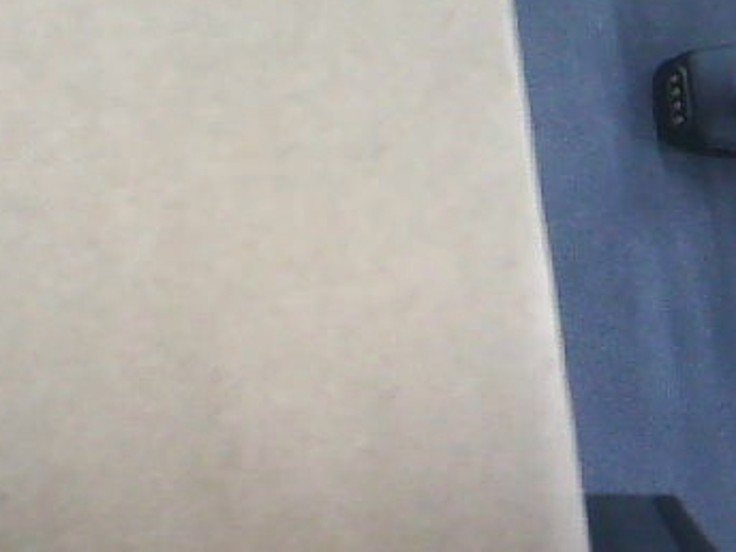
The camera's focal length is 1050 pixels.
(1) Where along the depth axis is pixel (x=75, y=416), counting from the camera?
Solution: 3.0 inches.
(2) Which of these is closer to the viewer: pixel (x=249, y=309) or pixel (x=538, y=118)?
Solution: Pixel (x=249, y=309).
(3) quick q: pixel (x=189, y=116) farther from cam than pixel (x=726, y=339)?
Solution: No.
(4) Camera distance of pixel (x=127, y=375)?
Solution: 3.0 inches.
(5) dist pixel (x=75, y=416) to pixel (x=189, y=116)?
Solution: 0.9 inches.
(6) How far off is pixel (x=187, y=366) from whoever took this picture?
Solution: 3.0 inches.
